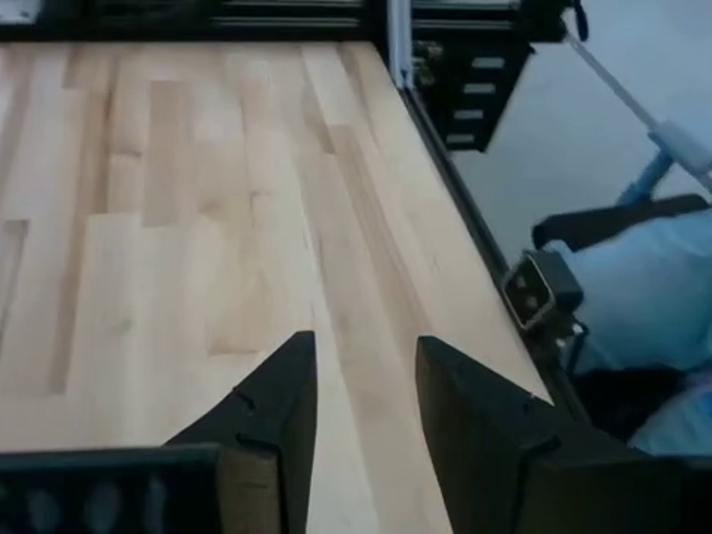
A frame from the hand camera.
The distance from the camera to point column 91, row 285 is 34.2 cm.
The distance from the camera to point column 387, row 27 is 59.9 cm.
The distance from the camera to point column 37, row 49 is 53.7 cm.
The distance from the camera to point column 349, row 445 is 30.0 cm.
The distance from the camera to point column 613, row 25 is 223.5 cm.
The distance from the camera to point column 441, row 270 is 40.4 cm.
